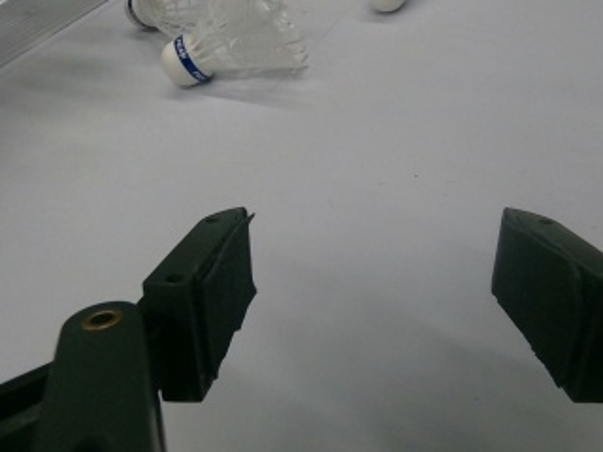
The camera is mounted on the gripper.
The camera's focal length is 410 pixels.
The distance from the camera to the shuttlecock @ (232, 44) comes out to 0.218 metres.
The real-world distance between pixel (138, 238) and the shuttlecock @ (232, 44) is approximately 0.113 metres.
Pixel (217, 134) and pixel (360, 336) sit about 0.134 metres from each other.
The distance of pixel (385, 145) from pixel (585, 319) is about 0.123 metres.
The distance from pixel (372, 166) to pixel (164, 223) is 0.091 metres.
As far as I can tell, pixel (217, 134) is 0.213 metres from the camera.
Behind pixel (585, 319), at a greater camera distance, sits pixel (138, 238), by 0.112 metres.
